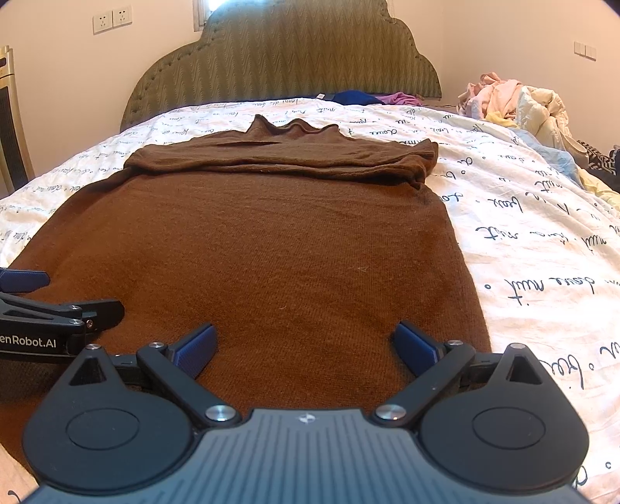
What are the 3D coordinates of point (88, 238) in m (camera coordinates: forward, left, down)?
(0.212, 0.205, -0.021)

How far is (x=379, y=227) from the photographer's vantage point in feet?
0.691

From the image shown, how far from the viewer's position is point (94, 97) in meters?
0.759

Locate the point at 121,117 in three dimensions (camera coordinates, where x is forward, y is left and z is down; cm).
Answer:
(87.3, 74.8, -57.7)

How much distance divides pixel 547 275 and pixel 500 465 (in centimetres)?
18.8

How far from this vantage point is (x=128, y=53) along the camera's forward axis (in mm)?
750

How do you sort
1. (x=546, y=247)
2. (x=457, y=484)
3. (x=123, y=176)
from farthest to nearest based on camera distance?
(x=123, y=176) > (x=546, y=247) > (x=457, y=484)

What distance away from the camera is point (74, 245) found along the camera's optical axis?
0.204 metres

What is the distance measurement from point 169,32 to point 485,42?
6.348ft

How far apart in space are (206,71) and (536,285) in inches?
50.27

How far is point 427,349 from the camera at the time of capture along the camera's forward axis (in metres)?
0.094

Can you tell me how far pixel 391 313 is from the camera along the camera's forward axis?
0.147 metres

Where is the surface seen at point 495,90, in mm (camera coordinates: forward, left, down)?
(707, -645, -589)

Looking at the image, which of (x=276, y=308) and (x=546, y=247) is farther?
(x=546, y=247)

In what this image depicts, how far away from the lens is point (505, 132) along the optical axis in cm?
44.0

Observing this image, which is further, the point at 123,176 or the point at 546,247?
the point at 123,176

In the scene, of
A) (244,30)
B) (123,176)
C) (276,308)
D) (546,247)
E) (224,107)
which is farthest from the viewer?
(244,30)

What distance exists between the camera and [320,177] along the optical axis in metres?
0.293

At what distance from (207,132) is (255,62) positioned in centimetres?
83.5

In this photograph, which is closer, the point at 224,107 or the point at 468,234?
the point at 468,234

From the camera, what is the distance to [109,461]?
0.111 ft

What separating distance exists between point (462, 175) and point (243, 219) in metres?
0.253

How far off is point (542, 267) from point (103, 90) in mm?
1333
